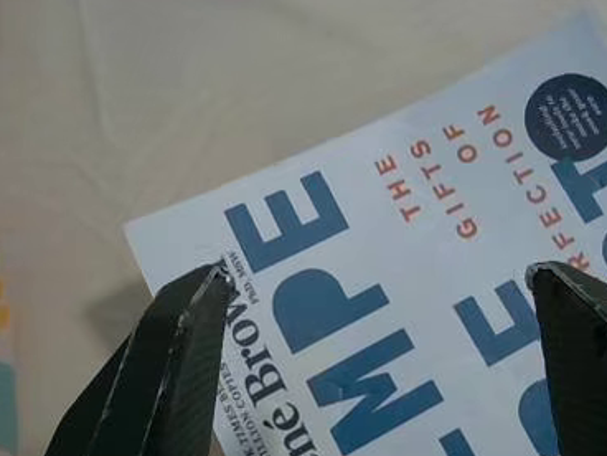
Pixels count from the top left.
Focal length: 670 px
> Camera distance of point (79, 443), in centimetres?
7 centimetres
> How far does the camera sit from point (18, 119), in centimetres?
36 centimetres
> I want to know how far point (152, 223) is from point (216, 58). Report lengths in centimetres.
16 centimetres
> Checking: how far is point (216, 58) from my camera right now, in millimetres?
372 millimetres
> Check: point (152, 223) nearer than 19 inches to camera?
yes
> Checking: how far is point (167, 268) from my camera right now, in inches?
9 inches
